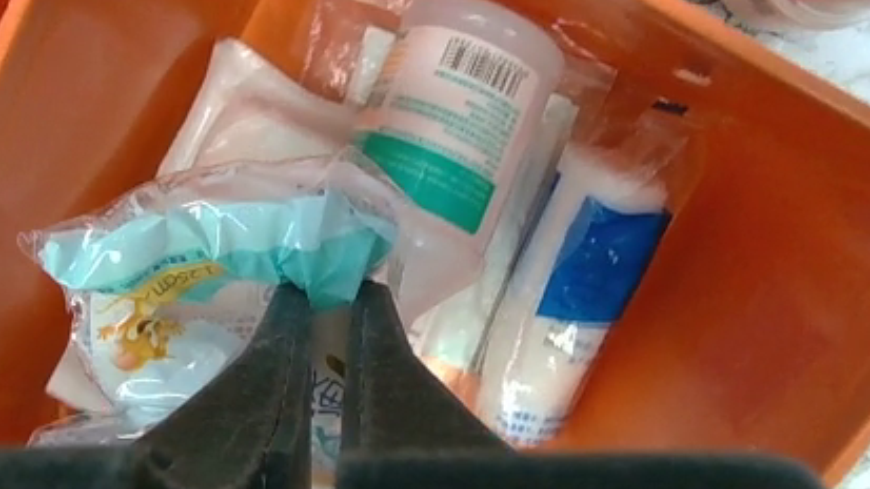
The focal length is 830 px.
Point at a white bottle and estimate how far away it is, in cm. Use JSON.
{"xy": [447, 123], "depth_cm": 19.9}
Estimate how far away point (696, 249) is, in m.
0.219
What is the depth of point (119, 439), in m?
0.148
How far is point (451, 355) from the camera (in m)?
0.253
